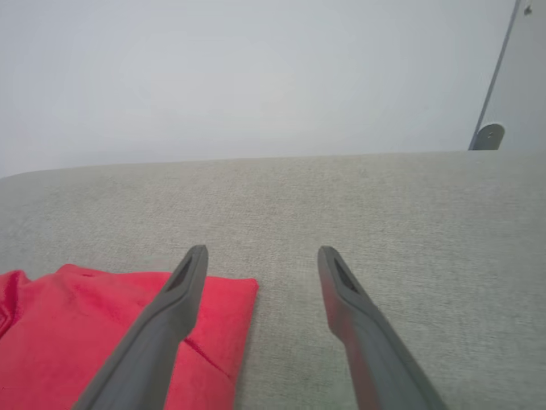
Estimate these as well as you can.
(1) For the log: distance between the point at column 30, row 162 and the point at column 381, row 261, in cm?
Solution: 87.5 cm
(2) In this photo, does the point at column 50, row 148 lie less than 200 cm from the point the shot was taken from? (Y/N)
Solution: Y
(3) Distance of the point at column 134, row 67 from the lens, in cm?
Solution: 51.3 cm
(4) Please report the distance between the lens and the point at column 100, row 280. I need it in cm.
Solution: 21.0 cm
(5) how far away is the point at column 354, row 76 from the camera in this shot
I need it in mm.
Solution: 461 mm
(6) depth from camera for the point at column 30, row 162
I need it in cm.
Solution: 69.7 cm
